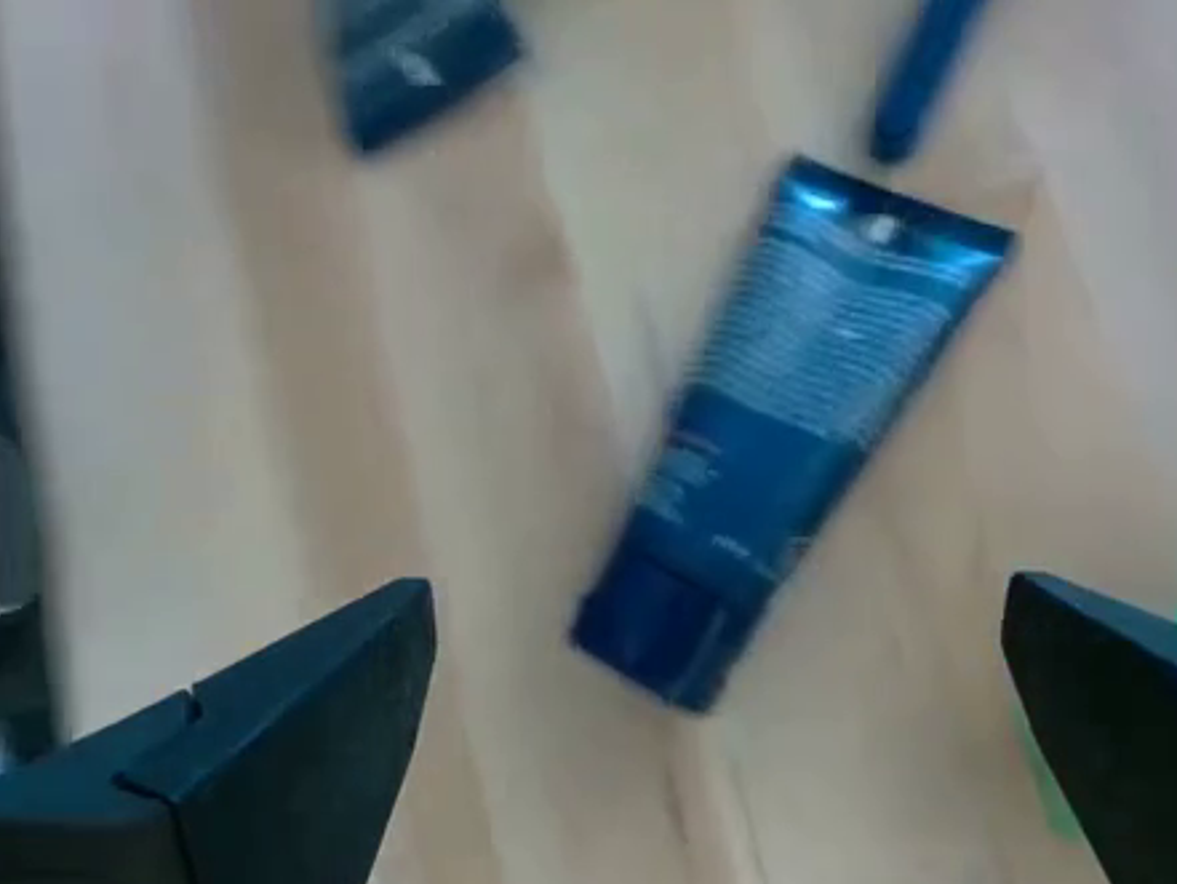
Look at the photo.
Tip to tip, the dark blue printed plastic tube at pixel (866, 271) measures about 9.9 cm.
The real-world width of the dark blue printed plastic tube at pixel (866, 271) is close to 3.4 cm.
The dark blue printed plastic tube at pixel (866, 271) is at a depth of 15.5 cm.
